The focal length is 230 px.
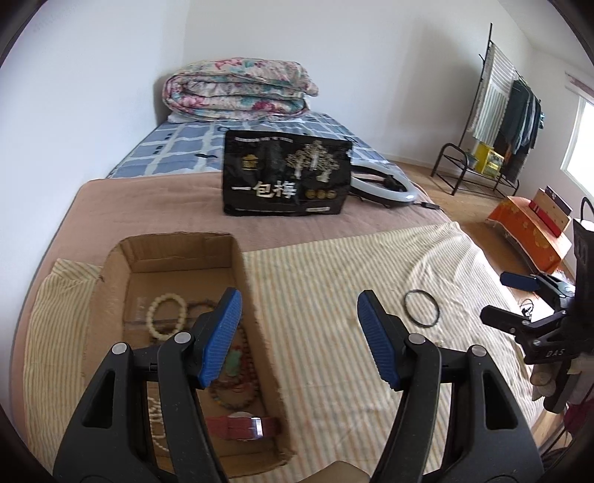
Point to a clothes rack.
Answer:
(509, 119)

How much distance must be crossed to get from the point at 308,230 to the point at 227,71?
86.5 cm

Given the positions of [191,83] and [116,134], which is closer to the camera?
[116,134]

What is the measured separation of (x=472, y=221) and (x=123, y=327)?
186.1 centimetres

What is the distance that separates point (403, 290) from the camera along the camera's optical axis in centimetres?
32.5

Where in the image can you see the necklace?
(422, 308)

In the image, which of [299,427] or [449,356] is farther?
[299,427]

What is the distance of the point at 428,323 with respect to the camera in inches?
11.04

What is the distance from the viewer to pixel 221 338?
0.082 meters

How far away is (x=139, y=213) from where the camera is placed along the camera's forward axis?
36.1 cm

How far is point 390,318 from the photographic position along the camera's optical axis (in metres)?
0.085

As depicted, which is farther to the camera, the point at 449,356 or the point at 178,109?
the point at 178,109

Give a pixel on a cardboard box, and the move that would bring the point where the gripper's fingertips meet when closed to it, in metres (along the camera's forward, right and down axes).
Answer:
(111,282), offset (0.071, -0.220, 0.023)

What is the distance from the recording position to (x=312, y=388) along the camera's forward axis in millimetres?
202

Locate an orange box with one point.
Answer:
[531, 230]

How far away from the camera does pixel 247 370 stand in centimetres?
20.2

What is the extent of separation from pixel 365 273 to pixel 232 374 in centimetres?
24.0

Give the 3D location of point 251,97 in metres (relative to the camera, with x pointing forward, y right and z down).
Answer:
(0.932, -0.216, -0.647)

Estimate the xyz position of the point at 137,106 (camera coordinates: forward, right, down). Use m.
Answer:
(0.612, -0.611, -0.490)

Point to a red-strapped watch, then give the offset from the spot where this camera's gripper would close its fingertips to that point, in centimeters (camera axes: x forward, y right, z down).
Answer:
[241, 425], offset (-1.0, -4.0, 10.5)

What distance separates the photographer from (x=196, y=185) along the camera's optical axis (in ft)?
1.500

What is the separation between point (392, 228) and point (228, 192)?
1.092 feet
